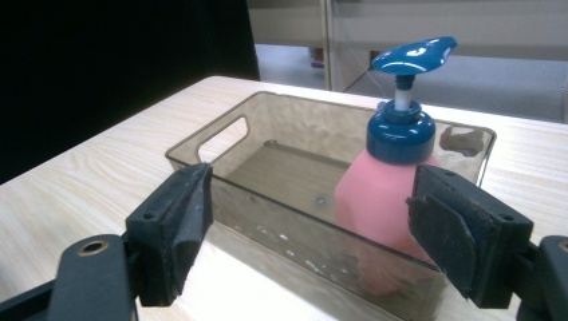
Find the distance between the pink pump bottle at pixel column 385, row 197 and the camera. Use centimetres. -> Roughly 16.8 centimetres from the viewpoint.
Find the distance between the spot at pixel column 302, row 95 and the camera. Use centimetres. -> Roughly 52.6 centimetres from the viewpoint.
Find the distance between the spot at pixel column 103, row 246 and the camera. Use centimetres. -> Roughly 6.1 centimetres from the viewpoint.
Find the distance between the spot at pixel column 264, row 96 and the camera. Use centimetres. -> Roughly 37.3 centimetres from the viewpoint.
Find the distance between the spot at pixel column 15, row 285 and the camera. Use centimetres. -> Roughly 28.4 centimetres from the viewpoint.
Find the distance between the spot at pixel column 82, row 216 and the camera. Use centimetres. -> Roughly 35.2 centimetres from the viewpoint.
